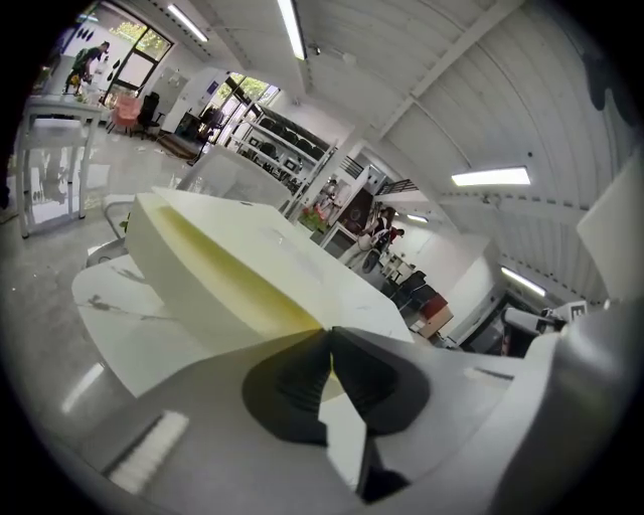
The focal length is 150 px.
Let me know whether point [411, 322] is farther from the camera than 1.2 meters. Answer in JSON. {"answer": true}
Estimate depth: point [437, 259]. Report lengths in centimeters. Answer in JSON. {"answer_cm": 368.1}
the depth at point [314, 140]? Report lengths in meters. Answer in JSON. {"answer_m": 2.515}
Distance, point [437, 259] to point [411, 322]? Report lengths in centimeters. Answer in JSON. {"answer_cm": 202.1}
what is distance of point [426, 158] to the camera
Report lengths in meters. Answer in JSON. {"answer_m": 2.365}
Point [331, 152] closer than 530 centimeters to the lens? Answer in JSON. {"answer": true}
